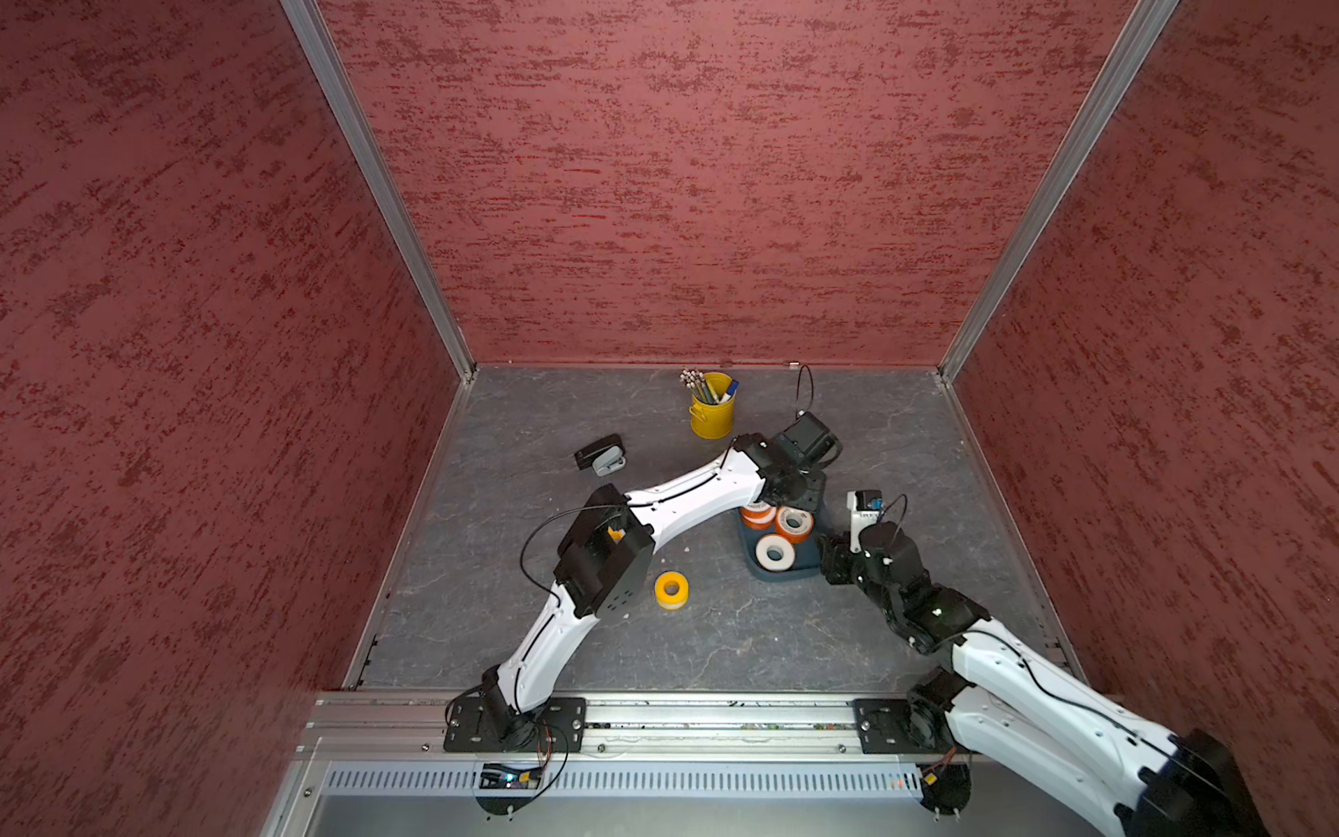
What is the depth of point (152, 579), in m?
0.532
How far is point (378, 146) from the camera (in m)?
0.866
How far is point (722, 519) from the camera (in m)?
0.979
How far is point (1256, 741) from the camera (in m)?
0.597
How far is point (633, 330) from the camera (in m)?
1.180
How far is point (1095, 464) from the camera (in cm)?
83.2
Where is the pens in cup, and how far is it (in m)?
(694, 379), 0.979 m
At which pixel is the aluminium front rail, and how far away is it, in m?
(793, 722), 0.768 m
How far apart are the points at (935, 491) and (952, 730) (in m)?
0.488
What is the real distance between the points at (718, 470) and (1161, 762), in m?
0.468
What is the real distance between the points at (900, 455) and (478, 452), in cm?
90.2
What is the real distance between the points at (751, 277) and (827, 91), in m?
0.359
